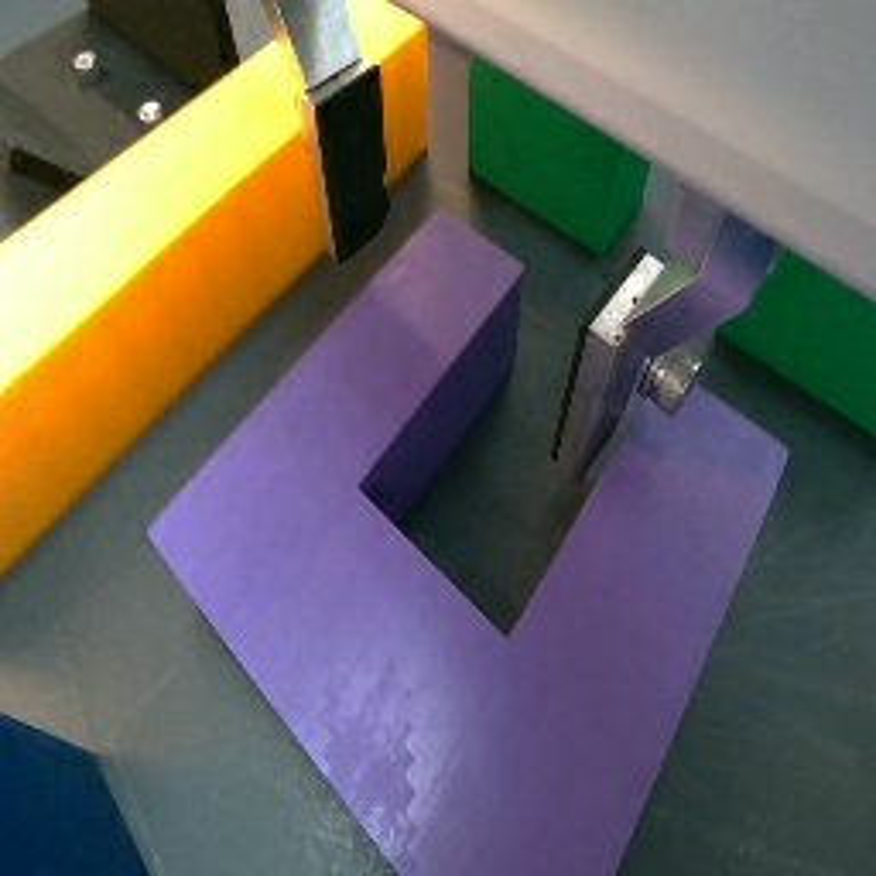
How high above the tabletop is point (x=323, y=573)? 1.2 inches
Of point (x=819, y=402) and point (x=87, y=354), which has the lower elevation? point (x=819, y=402)
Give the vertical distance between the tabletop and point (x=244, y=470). 1.2 inches
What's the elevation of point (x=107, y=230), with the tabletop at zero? 1.5 inches
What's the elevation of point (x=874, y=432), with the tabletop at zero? 0.0 inches
